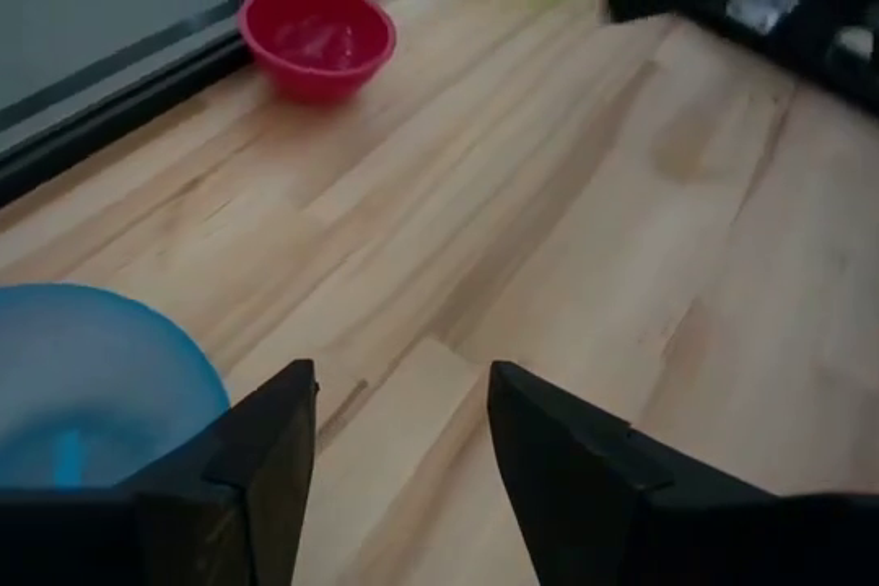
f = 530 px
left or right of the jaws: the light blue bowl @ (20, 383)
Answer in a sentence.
Relative to the end effector, the light blue bowl @ (20, 383) falls on the left.

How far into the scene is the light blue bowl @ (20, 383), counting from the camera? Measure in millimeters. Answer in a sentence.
Relative to the camera, the light blue bowl @ (20, 383) sits at a depth of 277 mm.

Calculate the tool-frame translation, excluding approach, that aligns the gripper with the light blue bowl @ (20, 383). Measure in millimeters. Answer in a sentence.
Aligning the claw with the light blue bowl @ (20, 383) in the end effector's frame takes 194 mm left and 81 mm down.

